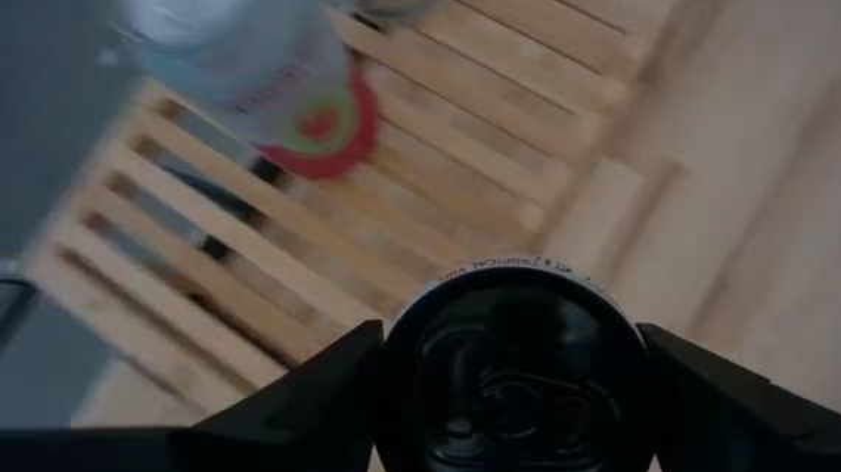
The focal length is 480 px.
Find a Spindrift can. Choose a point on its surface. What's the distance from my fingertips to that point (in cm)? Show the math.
Where the fingertips would meet: at (519, 350), depth ≈ 11.0 cm
Spindrift can: at (517, 441), depth ≈ 9.0 cm
Ahead = object depth − fingertip depth = 9.0 − 11.0 = -2.0 cm
Right of the fingertips ≈ -0.2 cm
Down from the fingertips ≈ 1.4 cm
Straight-line distance = √(ahead² + right² + down²) = √((-2.0)² + (-0.2)² + 1.4²) = 2.4 cm
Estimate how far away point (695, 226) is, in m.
0.40
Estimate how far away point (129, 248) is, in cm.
27.2
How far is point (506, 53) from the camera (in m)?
0.26
